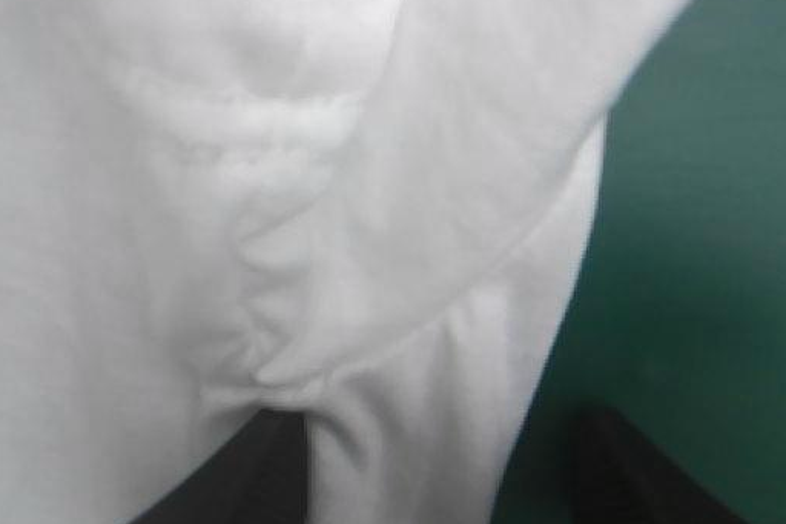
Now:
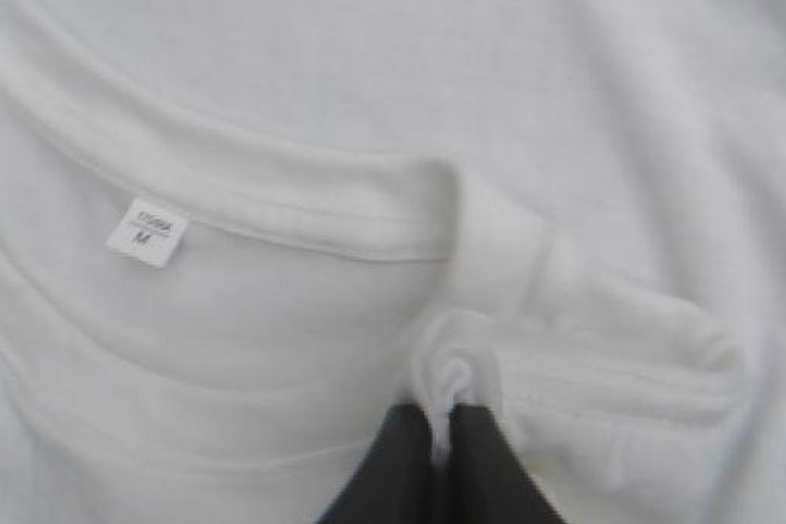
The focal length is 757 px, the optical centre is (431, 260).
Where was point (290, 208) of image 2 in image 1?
out of view
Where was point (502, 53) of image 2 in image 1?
out of view
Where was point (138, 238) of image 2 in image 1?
out of view
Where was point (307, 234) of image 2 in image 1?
out of view
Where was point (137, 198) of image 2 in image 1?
out of view
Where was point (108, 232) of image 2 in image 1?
out of view
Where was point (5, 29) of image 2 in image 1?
out of view
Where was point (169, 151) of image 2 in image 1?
out of view
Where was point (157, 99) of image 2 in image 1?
out of view
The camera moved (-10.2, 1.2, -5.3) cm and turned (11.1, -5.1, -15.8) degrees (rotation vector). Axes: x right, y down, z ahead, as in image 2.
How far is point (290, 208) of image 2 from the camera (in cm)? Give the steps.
In image 1: out of view, so can't triangulate
Estimated depth ≈ 19.3 cm
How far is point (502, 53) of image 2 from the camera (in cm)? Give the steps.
In image 1: out of view, so can't triangulate
Estimated depth ≈ 18.1 cm
